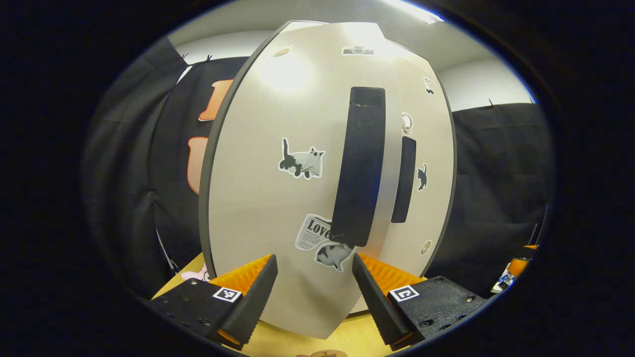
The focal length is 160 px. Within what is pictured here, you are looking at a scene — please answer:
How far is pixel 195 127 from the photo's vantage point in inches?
23.09

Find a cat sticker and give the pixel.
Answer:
[301, 161]

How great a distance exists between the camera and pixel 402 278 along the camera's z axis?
0.273ft

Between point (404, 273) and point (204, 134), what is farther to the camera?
point (204, 134)

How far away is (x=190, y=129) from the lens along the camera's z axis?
58.3 cm

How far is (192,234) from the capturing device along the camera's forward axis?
1.936ft

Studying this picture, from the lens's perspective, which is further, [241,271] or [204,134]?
[204,134]

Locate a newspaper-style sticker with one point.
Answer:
(312,232)

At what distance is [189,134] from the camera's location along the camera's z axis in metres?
0.582

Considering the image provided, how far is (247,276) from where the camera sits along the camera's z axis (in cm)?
9.2

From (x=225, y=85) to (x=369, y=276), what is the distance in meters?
0.994

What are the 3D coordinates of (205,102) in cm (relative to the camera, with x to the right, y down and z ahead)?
(-59.5, -47.0, 58.8)

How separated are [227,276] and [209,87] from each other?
100.9cm

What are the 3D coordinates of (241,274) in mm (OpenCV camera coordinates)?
(-58, 82, 92)

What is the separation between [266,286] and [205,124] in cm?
82.4

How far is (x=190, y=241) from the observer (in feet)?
1.912

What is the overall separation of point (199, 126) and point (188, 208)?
1.540ft

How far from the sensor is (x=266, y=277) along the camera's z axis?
10.4 centimetres
